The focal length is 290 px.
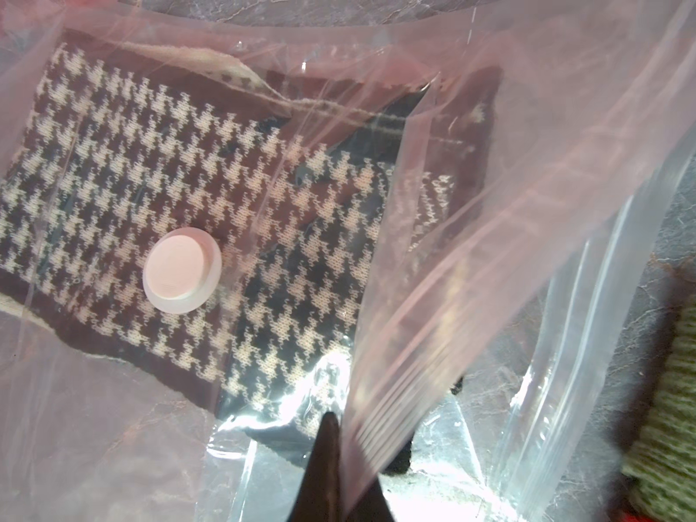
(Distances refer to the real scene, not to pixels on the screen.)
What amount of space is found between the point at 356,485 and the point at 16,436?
0.323 meters

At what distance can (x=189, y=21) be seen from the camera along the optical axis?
23.1cm

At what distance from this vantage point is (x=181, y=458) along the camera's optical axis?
207mm

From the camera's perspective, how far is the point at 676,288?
18.1 cm

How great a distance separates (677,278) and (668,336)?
1.32 inches

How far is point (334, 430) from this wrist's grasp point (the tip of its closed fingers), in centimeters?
1.4

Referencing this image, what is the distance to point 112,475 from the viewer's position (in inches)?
8.41

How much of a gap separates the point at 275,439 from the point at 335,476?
0.467 ft

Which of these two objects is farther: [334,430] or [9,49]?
[9,49]

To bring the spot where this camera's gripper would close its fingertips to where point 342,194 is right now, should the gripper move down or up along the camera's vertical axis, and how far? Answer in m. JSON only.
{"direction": "up", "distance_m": 0.088}

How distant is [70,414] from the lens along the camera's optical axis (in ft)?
0.727

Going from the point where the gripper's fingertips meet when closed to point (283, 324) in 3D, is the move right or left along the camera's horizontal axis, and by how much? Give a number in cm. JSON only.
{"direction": "left", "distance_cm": 3.8}

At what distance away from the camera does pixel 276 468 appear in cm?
19.7

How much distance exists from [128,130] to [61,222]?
3.17 inches

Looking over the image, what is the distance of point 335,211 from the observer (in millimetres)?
180

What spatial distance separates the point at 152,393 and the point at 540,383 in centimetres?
26.6

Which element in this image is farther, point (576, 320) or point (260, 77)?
point (260, 77)

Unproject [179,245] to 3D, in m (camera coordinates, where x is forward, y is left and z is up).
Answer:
(0.183, 0.107, 0.010)

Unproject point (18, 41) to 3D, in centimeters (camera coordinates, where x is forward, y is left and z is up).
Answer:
(24.9, 29.4, 18.4)

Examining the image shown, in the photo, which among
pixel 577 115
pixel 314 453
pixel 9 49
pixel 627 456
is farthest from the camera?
pixel 9 49

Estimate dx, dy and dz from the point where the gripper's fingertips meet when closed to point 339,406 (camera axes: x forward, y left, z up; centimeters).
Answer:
(9.0, 0.3, -3.7)

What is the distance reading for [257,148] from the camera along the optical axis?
0.194 meters

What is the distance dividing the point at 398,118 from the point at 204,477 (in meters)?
0.265

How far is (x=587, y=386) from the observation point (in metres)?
0.181

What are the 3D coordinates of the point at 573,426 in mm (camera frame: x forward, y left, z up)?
(180, -135, -93)

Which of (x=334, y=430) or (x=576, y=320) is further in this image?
(x=576, y=320)

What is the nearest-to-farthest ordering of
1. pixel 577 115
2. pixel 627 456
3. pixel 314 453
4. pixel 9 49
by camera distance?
pixel 314 453 < pixel 627 456 < pixel 577 115 < pixel 9 49
